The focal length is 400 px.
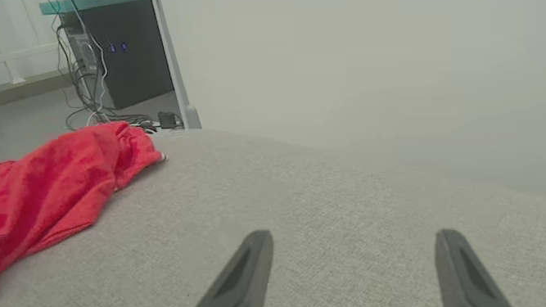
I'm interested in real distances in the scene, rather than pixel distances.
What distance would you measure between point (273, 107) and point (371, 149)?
0.261m

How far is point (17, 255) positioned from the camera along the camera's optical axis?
297mm

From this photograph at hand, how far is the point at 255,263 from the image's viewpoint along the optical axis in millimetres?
93

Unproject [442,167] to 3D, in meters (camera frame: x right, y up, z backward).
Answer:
(0.291, -0.022, -0.665)

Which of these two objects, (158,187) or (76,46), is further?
(76,46)

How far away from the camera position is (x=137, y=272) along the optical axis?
0.257 metres

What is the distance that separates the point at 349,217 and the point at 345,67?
0.509m

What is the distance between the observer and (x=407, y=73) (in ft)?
2.149

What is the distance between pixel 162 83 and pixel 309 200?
84.42 inches

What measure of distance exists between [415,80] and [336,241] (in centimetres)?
47.6

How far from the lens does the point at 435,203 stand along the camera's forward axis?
0.285 metres

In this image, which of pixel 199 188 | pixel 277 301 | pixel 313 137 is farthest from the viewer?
pixel 313 137

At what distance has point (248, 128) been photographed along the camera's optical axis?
39.63 inches

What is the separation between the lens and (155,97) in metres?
2.287

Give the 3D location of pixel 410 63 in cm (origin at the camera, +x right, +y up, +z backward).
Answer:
(22.0, 14.6, -64.6)

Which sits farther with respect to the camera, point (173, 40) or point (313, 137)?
point (173, 40)

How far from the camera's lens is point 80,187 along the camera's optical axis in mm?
344

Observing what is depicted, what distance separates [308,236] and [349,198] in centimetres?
6.0

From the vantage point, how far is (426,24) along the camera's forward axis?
603 millimetres

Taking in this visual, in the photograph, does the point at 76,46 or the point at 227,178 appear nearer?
the point at 227,178

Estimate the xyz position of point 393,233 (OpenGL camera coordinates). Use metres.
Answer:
(0.077, -0.052, -0.250)

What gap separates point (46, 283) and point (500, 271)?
27.2cm

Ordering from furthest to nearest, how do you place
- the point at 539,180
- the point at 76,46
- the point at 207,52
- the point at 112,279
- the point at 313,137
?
1. the point at 76,46
2. the point at 207,52
3. the point at 313,137
4. the point at 539,180
5. the point at 112,279
